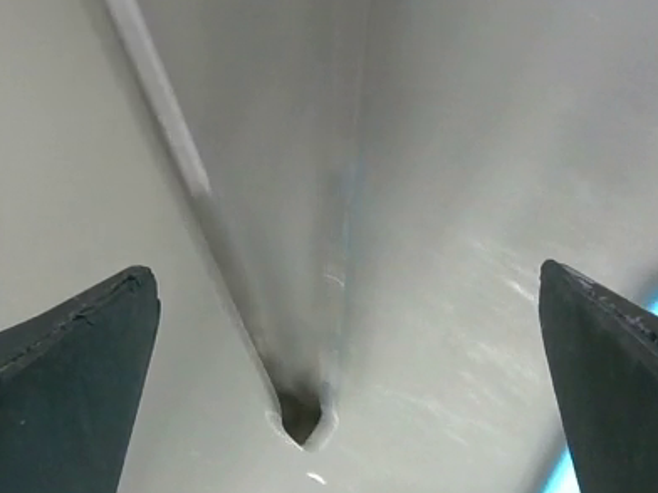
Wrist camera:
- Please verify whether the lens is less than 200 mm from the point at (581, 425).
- Yep
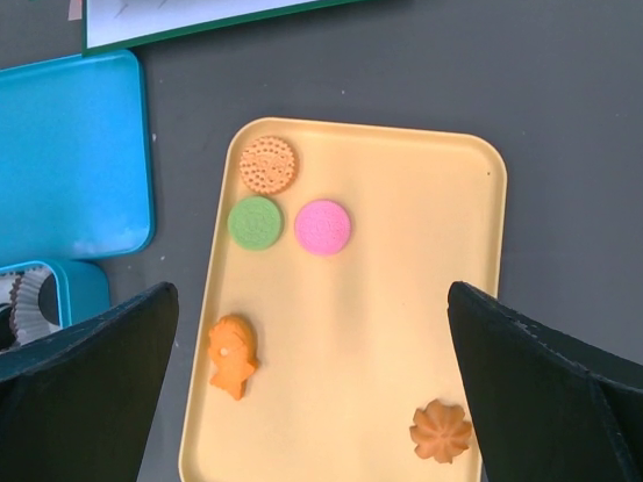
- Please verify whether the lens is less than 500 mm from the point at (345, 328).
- Yep
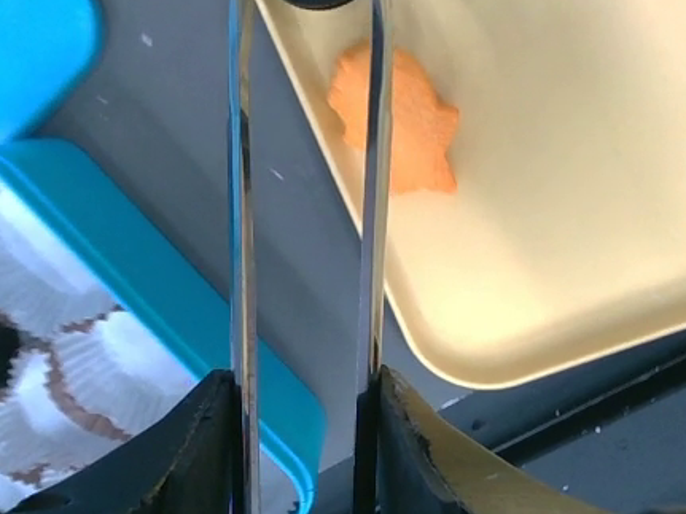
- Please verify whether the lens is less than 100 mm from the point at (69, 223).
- Nope
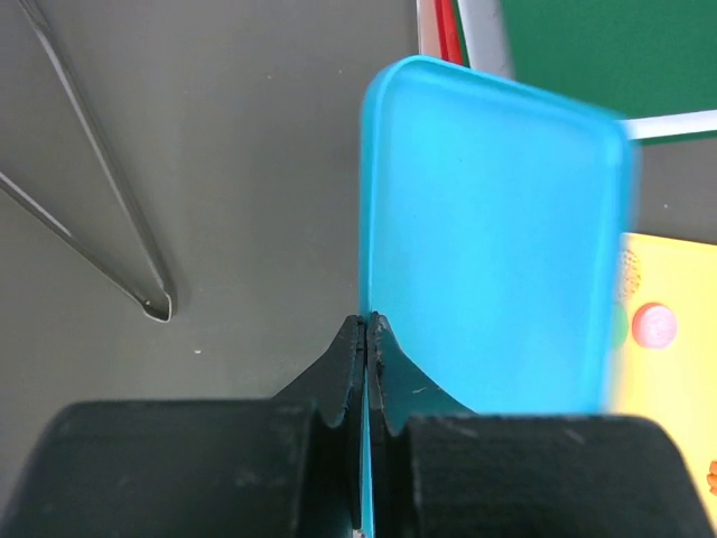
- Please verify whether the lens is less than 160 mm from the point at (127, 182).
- Nope
